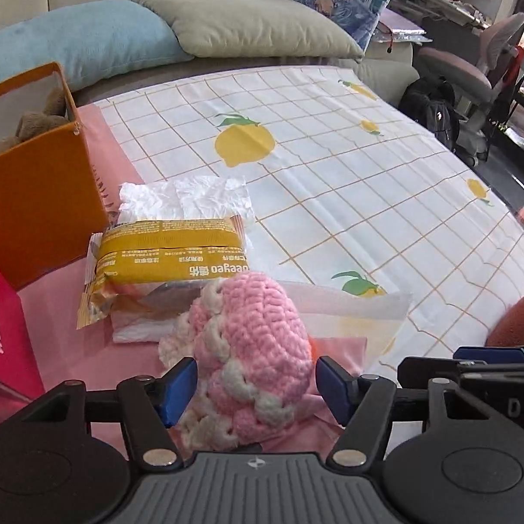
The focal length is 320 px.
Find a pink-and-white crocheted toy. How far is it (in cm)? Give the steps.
Location: (250, 335)
Endpoints: (223, 278), (253, 443)
Size in the image = √((253 − 223)² + (443 − 278)²) = 168 px
Actual size ≈ 7.6 cm
Depth = focal length × actual size ÷ size in the image = 320 × 7.6 ÷ 168 = 14.5 cm
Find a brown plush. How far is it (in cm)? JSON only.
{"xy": [38, 123], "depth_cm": 18.2}
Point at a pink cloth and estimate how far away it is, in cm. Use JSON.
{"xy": [60, 335], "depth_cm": 20.2}
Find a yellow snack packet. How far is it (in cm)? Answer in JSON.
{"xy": [168, 253], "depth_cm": 18.6}
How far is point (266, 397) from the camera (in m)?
0.13
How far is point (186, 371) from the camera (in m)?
0.13
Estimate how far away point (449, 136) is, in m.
0.80
